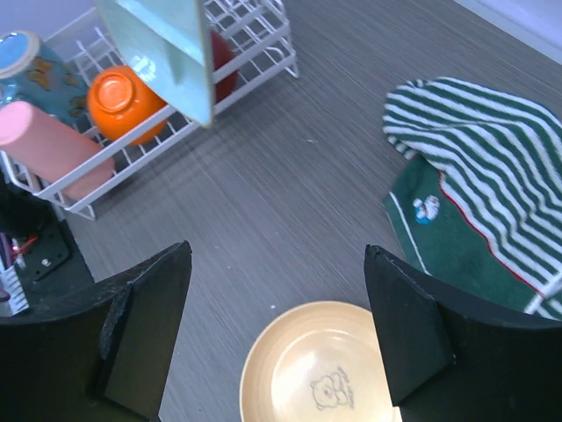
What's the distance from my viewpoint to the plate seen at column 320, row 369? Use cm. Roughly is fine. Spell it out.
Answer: thirty-nine centimetres
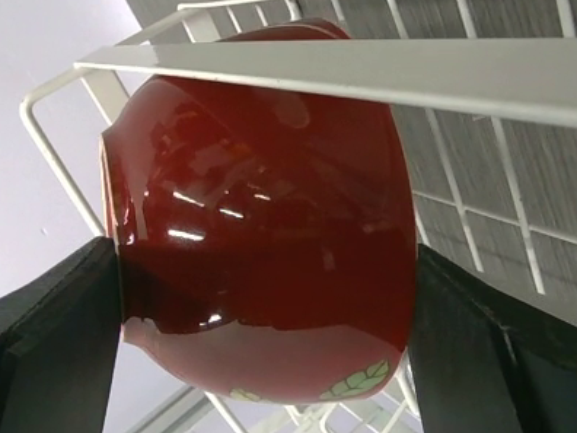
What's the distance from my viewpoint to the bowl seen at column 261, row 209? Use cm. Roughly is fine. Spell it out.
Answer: twelve centimetres
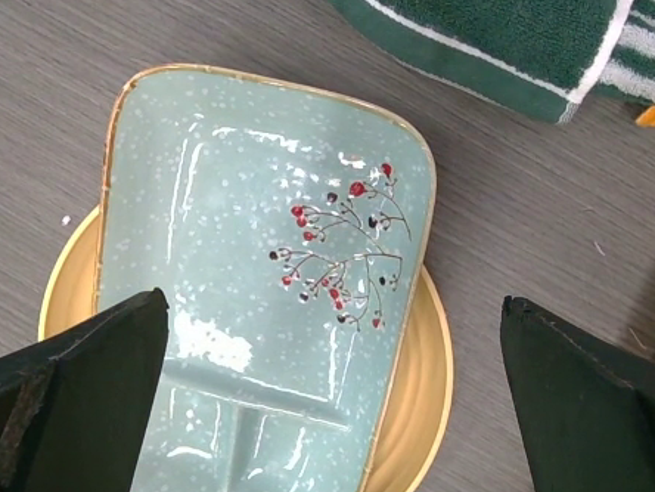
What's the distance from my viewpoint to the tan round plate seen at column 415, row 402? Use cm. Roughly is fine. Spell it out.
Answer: twenty-seven centimetres
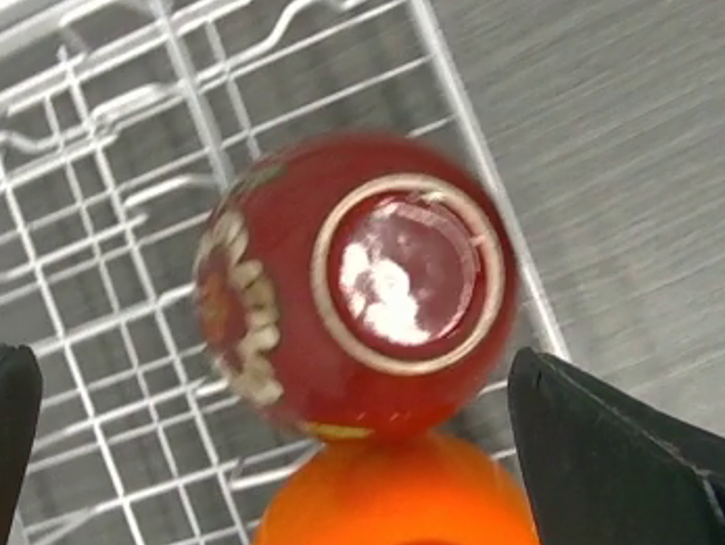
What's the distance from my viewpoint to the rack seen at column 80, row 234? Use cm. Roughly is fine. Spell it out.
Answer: thirty-seven centimetres
